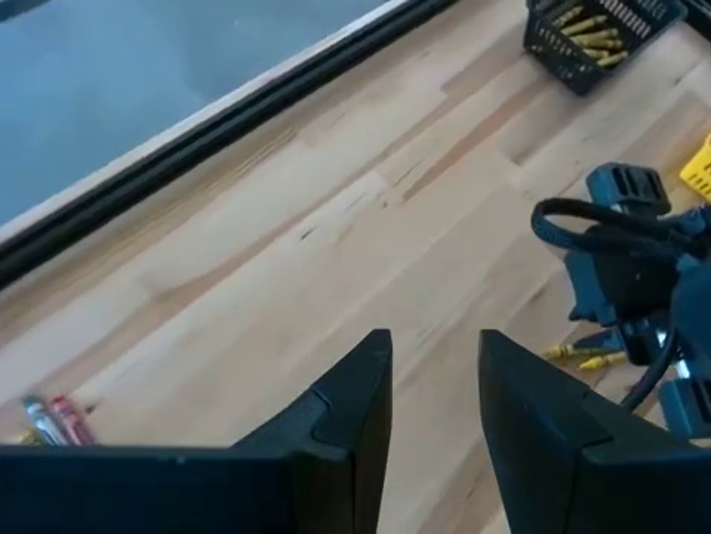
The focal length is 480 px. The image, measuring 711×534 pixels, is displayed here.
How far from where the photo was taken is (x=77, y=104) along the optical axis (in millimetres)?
1430

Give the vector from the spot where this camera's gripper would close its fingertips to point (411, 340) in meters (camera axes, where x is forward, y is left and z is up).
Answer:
(0.269, -0.025, -0.038)

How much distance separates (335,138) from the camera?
1.444 feet

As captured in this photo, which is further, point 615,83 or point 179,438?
point 615,83

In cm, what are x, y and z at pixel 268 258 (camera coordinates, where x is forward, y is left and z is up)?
(39.3, 6.9, 0.7)

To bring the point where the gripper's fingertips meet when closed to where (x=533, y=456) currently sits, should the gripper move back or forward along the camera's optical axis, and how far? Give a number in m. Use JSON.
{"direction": "back", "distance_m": 0.037}

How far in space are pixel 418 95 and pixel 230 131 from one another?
18.2cm

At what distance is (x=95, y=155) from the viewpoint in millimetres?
1374

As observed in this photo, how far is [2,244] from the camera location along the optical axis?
366mm

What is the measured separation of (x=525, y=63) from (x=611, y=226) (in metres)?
0.310

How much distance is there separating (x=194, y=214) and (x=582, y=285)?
299 millimetres

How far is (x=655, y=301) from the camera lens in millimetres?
232

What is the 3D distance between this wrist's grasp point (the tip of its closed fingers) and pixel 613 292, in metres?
0.172

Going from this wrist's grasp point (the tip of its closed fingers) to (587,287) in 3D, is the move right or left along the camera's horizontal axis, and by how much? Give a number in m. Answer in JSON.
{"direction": "right", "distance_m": 0.109}

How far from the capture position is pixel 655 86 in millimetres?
502

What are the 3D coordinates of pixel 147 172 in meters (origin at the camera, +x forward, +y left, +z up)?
(0.398, 0.165, 0.075)

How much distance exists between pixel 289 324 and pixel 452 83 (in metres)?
0.290

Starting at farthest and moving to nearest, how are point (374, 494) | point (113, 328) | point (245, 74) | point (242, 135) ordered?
1. point (245, 74)
2. point (242, 135)
3. point (113, 328)
4. point (374, 494)

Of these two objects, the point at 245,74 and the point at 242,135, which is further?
the point at 245,74

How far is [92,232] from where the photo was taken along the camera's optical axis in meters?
0.389

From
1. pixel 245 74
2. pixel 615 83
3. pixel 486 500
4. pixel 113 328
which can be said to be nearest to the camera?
pixel 486 500

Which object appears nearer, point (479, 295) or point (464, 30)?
point (479, 295)

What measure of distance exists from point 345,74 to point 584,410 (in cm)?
45.5

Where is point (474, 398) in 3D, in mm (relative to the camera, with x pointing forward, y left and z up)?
(365, -93, -102)

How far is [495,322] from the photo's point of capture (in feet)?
1.275

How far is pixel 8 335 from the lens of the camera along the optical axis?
356 millimetres

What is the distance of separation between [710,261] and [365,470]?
179mm
